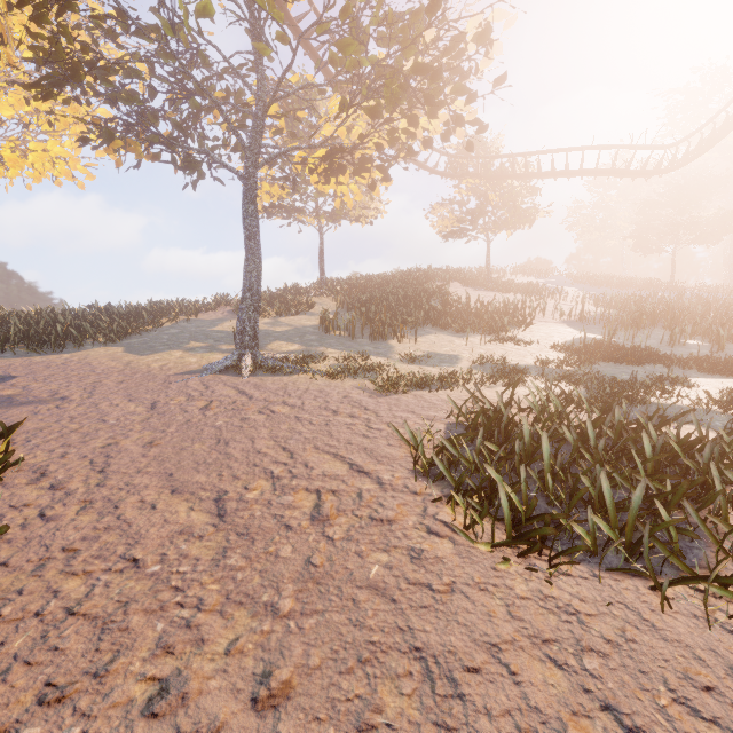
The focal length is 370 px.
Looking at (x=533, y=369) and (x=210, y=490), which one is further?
(x=533, y=369)

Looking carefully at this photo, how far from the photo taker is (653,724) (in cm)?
242

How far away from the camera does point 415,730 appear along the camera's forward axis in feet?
7.68

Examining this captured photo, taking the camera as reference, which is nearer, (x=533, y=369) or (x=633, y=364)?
(x=533, y=369)

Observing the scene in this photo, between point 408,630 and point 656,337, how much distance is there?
20.2 metres

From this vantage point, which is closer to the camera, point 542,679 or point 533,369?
point 542,679

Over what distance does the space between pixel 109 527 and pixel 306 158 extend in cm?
1648

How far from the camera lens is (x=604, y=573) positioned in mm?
3691

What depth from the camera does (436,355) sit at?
14406mm

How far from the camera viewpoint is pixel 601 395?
9.72m

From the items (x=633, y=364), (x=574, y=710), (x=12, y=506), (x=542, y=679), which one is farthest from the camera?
(x=633, y=364)

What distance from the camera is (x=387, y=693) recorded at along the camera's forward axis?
8.30 ft

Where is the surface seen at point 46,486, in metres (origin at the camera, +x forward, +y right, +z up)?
(4.98, -4.35, -1.63)

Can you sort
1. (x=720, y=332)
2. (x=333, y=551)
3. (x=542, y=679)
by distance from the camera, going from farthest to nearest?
(x=720, y=332) → (x=333, y=551) → (x=542, y=679)

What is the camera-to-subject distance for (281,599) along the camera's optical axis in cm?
323

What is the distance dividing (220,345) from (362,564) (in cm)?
1362

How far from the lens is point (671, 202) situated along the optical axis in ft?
125

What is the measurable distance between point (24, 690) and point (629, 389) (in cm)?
1254

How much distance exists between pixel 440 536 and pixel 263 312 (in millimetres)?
19918

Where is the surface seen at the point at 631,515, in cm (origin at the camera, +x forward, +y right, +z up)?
(393, 285, -160)

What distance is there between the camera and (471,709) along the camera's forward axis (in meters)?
2.46

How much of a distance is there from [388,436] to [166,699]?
496cm

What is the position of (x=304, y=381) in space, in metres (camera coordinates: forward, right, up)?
(10.72, -1.83, -0.45)
